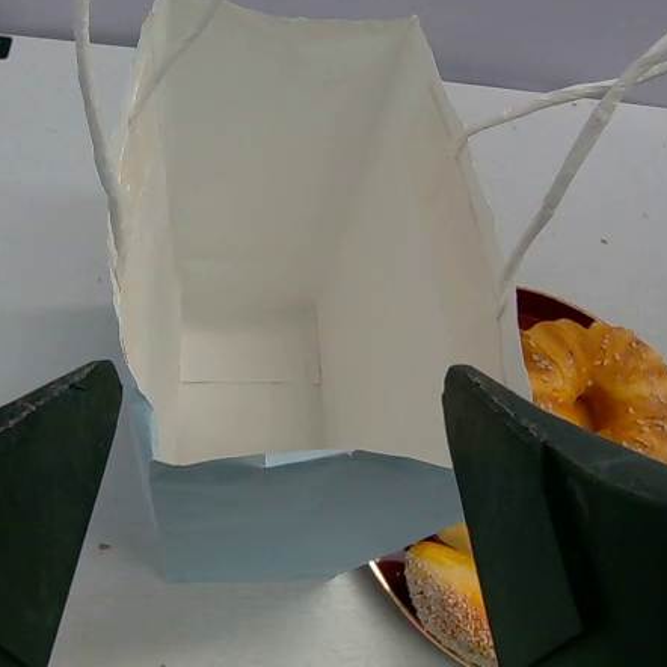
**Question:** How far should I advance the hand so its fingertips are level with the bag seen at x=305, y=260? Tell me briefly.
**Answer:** Looks like 21.3 centimetres.

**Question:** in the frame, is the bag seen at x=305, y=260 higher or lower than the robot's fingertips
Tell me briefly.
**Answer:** The bag seen at x=305, y=260 is higher in the frame.

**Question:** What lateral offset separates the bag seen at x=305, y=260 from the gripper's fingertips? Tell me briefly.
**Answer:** About 0.8 centimetres right, I think.

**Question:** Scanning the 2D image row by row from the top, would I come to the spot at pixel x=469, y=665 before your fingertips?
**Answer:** No.

